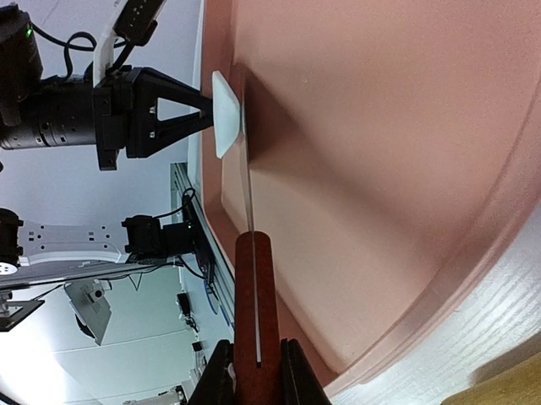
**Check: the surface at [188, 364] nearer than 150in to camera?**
yes

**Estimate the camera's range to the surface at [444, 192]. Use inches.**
4.2in

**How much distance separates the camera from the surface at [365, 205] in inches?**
5.9in

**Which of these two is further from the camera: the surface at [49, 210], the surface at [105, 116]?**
the surface at [49, 210]

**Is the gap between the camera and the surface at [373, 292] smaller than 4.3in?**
no

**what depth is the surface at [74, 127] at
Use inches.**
7.5in

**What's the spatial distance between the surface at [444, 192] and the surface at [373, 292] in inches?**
2.8in

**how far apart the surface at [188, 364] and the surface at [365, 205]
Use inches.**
93.5in

